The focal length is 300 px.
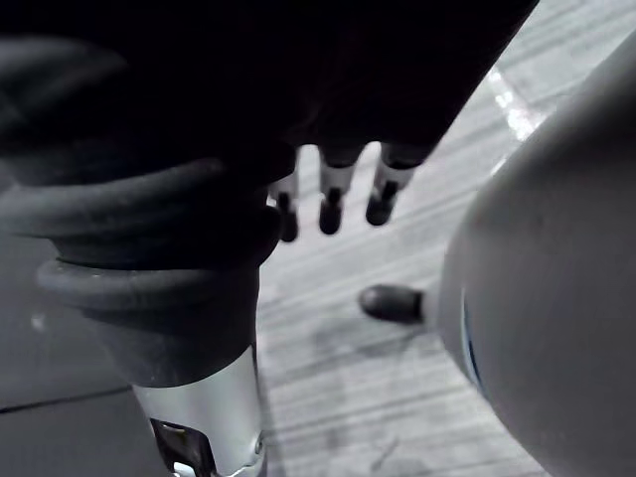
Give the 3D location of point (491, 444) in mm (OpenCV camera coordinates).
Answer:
(260, 279, 428)

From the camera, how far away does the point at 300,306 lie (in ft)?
1.812

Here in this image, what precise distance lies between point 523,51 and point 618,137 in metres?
0.603

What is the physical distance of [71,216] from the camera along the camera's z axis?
4.9 centimetres

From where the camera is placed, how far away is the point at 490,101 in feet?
1.689

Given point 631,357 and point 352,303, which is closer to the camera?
point 631,357

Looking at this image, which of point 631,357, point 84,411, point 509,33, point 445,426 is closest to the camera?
point 509,33

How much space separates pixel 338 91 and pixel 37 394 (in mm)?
416

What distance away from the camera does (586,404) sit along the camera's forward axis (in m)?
0.098

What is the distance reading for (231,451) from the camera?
9.6 cm

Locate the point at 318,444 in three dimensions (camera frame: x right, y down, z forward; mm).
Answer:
(14, 326, 502)

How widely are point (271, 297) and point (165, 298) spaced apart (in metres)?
0.521

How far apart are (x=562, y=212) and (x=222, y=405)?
0.433 feet

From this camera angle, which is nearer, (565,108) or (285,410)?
(565,108)

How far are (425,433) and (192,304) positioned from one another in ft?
1.688

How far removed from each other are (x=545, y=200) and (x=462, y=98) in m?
0.068

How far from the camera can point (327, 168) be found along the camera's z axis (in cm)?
12.9

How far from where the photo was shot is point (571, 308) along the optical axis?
3.95 inches

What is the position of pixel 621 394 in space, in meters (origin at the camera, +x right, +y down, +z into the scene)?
(0.095, 0.044, 0.089)

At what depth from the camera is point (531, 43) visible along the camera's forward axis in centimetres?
51.8

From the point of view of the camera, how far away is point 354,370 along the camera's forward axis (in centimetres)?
50.4

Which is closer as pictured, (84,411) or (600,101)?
(600,101)

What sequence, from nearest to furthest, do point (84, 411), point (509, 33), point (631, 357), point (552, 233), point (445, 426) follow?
point (509, 33), point (631, 357), point (552, 233), point (84, 411), point (445, 426)
